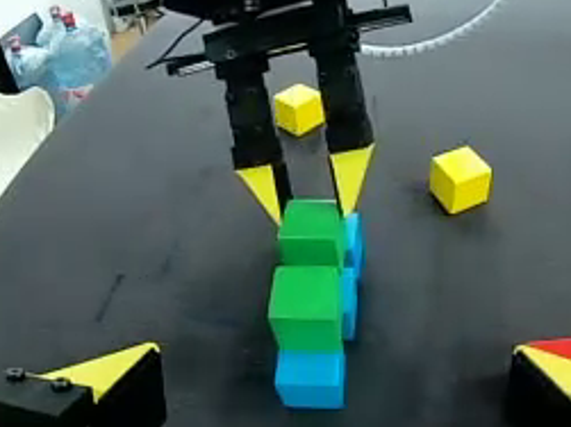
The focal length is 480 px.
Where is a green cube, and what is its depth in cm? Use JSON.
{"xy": [303, 314], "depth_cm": 20.6}
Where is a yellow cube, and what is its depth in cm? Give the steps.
Pixel: (460, 180)
Opposite edges: (460, 148), (460, 212)
Apparent span = 212 - 148 = 64 px
Actual span ~ 4.4 cm
Distance = focal length * actual span / apparent span = 480 * 4.4 / 64 = 33.0 cm
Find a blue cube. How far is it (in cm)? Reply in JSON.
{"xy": [308, 378], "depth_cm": 21.0}
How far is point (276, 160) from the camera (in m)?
0.258
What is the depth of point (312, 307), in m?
0.209
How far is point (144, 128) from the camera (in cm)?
44.7
